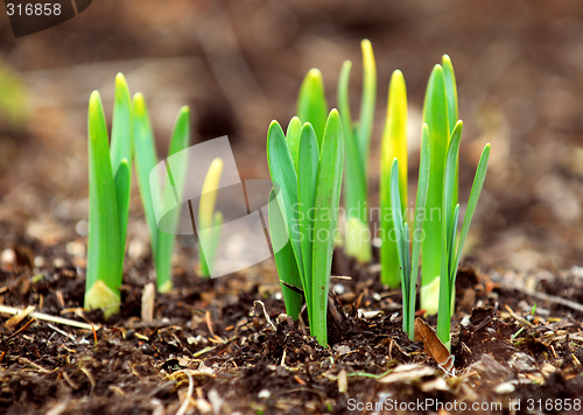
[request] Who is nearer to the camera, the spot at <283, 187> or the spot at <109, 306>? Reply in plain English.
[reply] Between the spot at <283, 187> and the spot at <109, 306>, the one more in the foreground is the spot at <283, 187>.
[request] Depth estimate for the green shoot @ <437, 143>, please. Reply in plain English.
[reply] In this image, the depth of the green shoot @ <437, 143> is roughly 25 cm.
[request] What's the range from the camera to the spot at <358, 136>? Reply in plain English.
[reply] The distance from the camera to the spot at <358, 136> is 31 cm.
